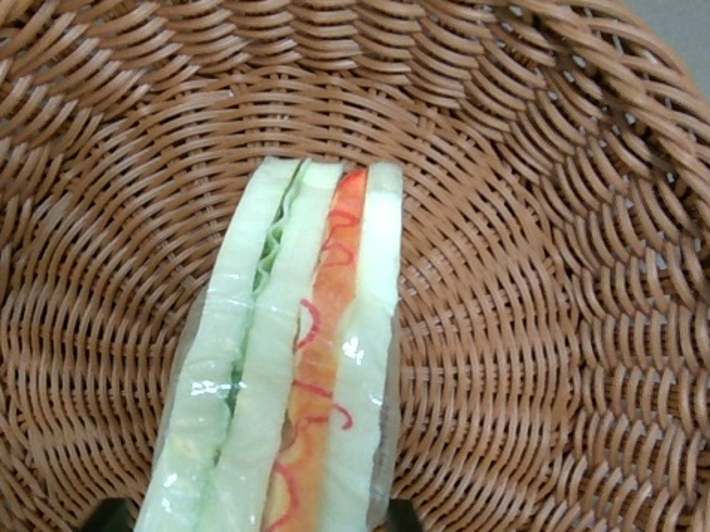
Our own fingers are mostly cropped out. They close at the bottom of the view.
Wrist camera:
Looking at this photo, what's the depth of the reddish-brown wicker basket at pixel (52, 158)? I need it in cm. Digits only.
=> 20
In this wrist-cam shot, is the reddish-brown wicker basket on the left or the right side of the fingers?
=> left
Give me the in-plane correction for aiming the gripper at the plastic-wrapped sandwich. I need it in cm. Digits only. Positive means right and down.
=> [1, -3]
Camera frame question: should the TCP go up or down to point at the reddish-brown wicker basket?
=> up
